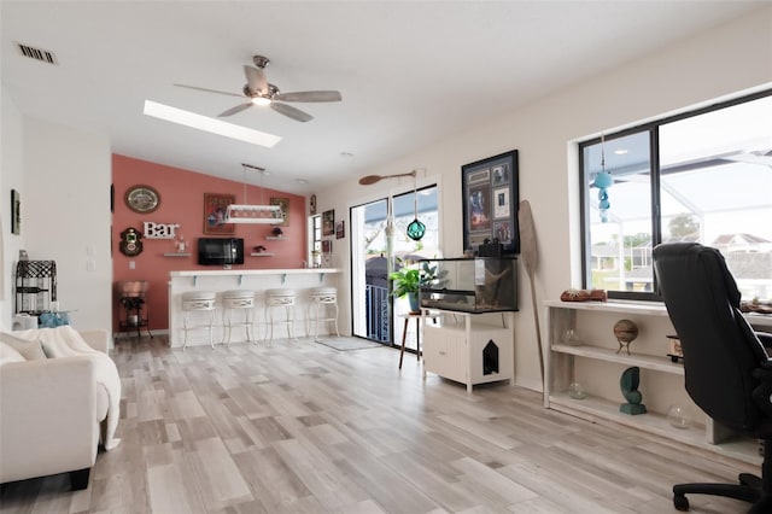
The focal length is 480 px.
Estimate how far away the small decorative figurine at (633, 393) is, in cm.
318.4
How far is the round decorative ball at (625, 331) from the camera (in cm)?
322.9
